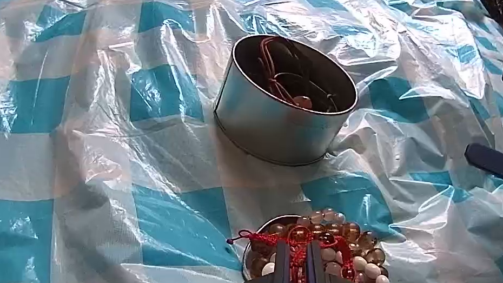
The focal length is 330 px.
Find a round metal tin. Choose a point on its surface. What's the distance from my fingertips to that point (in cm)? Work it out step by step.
Where the fingertips would meet: pixel (290, 254), depth ≈ 13.1 cm
Round metal tin: pixel (286, 105), depth ≈ 20.1 cm
Forward = object depth - fingertip depth = 20.1 - 13.1 = 7.0 cm
Right of the fingertips ≈ -0.2 cm
Down from the fingertips ≈ -7.3 cm
Distance = √(forward² + right² + down²) = √(7.0² + (-0.2)² + (-7.3)²) = 10.1 cm
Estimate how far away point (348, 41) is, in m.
0.36
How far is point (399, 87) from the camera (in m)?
0.32
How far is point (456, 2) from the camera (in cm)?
66.7
